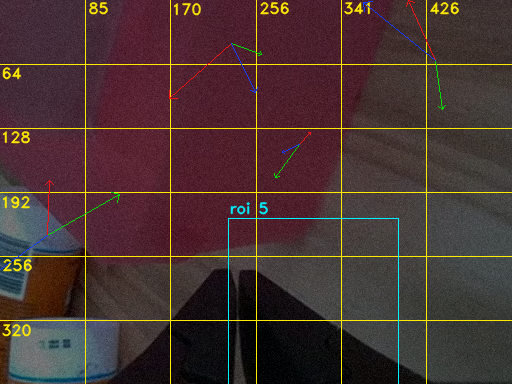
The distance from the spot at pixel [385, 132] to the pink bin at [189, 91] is 60 millimeters.
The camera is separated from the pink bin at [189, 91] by 108 millimeters.
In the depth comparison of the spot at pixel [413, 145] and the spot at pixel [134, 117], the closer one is the spot at pixel [413, 145].
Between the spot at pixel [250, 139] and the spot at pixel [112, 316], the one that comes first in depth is the spot at pixel [250, 139].
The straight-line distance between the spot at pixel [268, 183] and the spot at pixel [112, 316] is 132 millimeters.
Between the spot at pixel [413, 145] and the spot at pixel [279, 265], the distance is 56 millimeters.
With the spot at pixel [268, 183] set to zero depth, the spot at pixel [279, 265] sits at 21 millimeters.
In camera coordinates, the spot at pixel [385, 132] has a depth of 137 millimeters.
